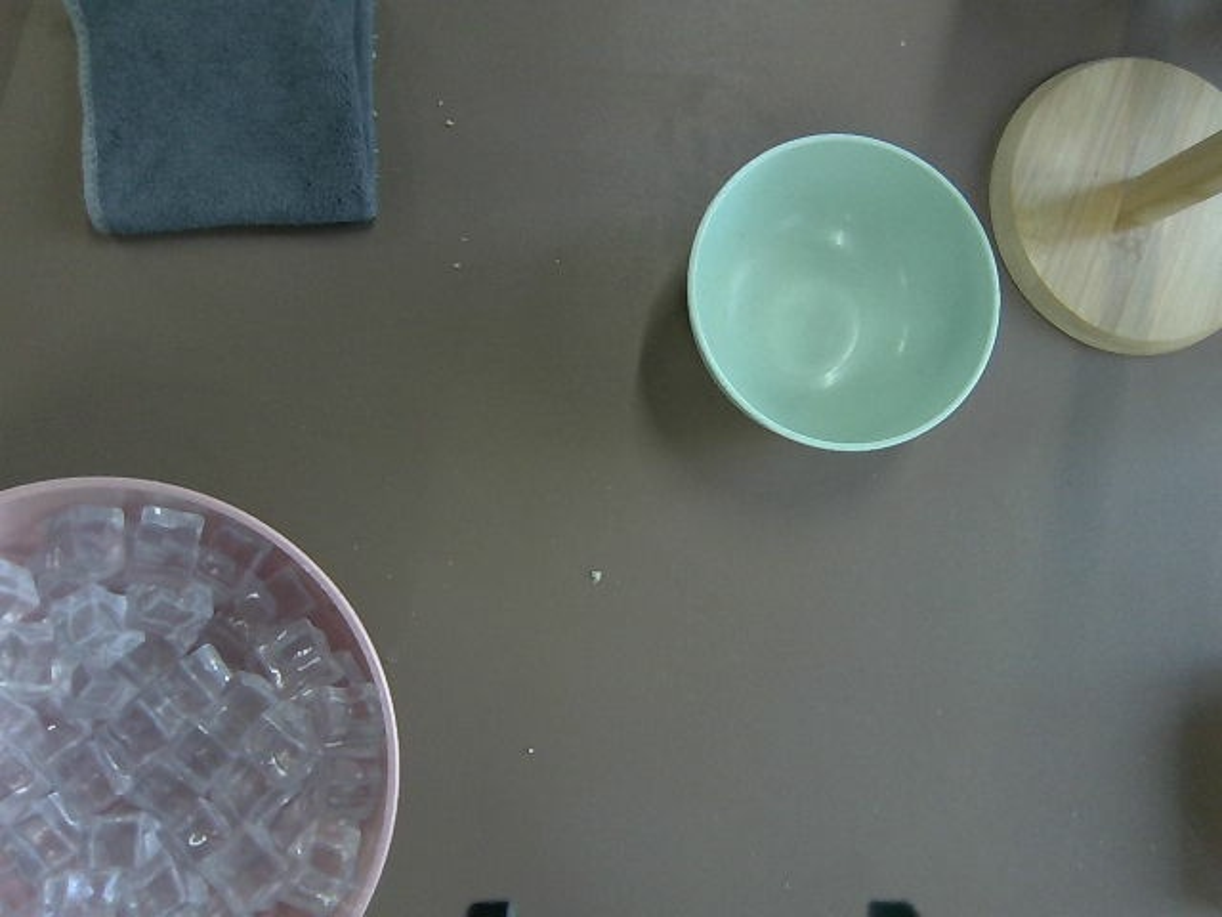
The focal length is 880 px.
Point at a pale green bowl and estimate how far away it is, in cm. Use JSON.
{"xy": [846, 300], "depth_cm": 41.4}
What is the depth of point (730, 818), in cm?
40.2
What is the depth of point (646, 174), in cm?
42.1
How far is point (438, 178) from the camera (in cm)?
41.1
